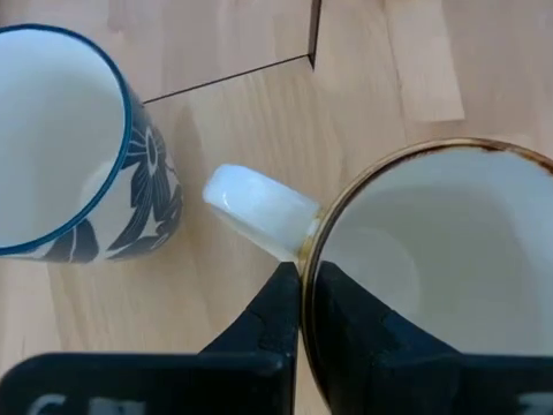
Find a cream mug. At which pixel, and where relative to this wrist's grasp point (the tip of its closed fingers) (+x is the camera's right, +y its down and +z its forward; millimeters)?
(475, 265), offset (61, 0, 21)

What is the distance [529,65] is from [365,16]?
13.6 centimetres

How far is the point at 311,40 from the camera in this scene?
0.31m

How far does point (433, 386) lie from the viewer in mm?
41

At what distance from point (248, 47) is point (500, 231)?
250 mm

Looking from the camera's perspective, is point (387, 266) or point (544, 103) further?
point (544, 103)

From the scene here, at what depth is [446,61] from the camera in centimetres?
30.1

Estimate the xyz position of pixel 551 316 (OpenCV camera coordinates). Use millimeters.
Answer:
(88, 35, 119)

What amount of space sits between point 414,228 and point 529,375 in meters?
0.10

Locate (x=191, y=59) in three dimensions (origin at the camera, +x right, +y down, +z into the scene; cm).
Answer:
(-7.0, -12.2, 30.6)

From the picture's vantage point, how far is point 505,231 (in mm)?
124

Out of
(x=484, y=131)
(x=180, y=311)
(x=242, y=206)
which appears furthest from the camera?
(x=484, y=131)

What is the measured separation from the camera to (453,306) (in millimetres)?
132

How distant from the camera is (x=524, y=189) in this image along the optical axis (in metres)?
0.12

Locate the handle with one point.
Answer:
(256, 213)

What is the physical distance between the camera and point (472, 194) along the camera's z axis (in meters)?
0.12

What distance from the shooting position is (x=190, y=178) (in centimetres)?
23.4

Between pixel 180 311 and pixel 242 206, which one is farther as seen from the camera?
pixel 180 311

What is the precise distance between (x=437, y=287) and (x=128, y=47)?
11.83 inches
